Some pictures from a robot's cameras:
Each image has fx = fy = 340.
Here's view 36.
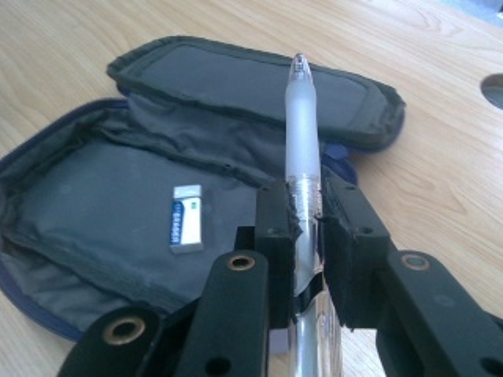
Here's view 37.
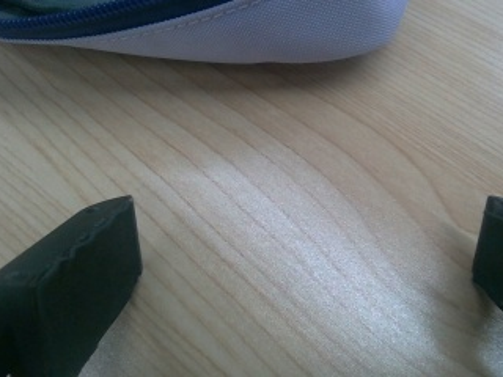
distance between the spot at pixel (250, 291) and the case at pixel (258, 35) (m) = 0.07
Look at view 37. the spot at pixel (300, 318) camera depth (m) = 0.09
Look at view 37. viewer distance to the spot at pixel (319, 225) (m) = 0.10
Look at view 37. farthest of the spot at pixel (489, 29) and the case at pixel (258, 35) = spot at pixel (489, 29)
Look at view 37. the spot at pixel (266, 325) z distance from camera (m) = 0.09
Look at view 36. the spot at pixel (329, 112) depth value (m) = 0.22
